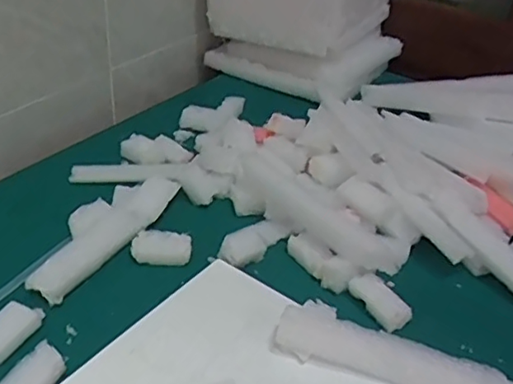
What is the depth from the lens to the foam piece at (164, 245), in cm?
58.2
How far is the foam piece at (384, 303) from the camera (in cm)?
53.2
